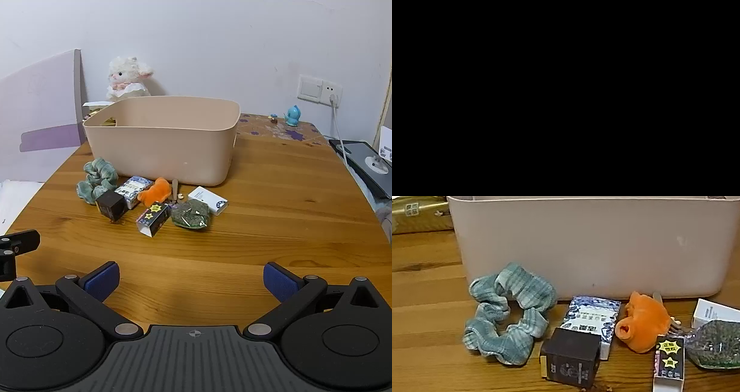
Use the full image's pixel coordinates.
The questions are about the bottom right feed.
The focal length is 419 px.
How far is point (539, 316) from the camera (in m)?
0.369
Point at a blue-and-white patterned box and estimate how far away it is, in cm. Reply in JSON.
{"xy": [591, 317], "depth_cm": 37.2}
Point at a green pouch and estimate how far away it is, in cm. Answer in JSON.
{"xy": [723, 345], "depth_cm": 32.5}
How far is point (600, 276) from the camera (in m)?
0.396
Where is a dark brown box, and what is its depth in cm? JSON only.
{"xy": [571, 361], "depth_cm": 32.5}
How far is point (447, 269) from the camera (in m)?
0.508
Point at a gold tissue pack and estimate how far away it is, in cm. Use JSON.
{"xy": [406, 201], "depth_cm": 57.9}
